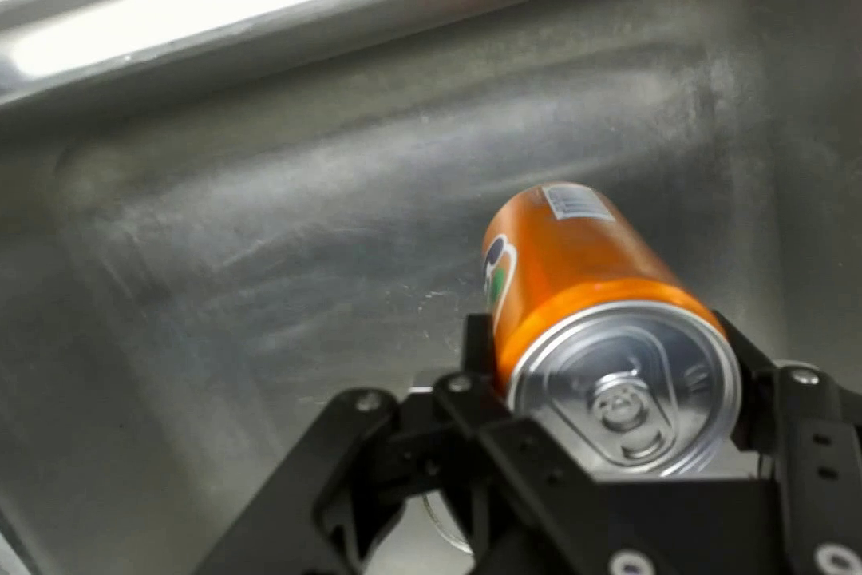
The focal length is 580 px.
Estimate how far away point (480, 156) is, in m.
0.298
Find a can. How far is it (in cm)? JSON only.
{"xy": [617, 366], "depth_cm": 13.6}
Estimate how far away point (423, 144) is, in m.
0.296
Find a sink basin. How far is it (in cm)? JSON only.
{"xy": [227, 232], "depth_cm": 31.5}
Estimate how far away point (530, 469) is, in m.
0.087
